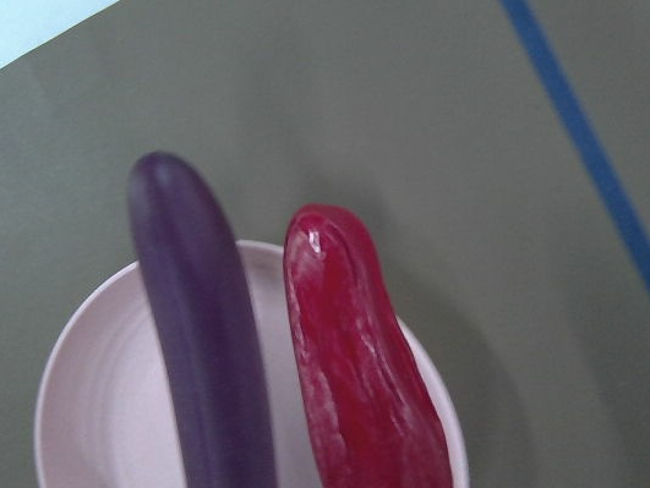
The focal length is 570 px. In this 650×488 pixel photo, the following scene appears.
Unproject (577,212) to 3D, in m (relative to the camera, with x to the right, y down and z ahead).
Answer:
(0.109, -0.014, 0.240)

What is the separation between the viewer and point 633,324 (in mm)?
236

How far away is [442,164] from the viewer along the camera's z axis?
0.253 m

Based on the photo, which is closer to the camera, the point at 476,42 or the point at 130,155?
the point at 476,42

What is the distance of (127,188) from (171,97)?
5.1 cm

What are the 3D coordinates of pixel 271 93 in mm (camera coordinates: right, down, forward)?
(-26, -72, 271)

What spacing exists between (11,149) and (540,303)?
0.913 feet

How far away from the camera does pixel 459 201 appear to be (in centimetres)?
25.2

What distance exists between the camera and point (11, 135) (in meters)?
0.307

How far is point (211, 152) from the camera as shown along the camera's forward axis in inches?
11.01

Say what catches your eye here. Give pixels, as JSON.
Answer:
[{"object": "chili pepper", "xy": [359, 391]}, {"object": "purple eggplant", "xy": [200, 344]}]

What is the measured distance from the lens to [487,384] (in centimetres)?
25.0

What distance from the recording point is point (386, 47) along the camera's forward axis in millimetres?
257

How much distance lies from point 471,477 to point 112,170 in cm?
22.9

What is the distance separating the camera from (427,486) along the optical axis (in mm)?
157

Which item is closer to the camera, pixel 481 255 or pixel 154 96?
pixel 481 255

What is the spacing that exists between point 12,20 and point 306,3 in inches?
6.54

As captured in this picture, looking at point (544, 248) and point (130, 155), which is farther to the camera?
point (130, 155)
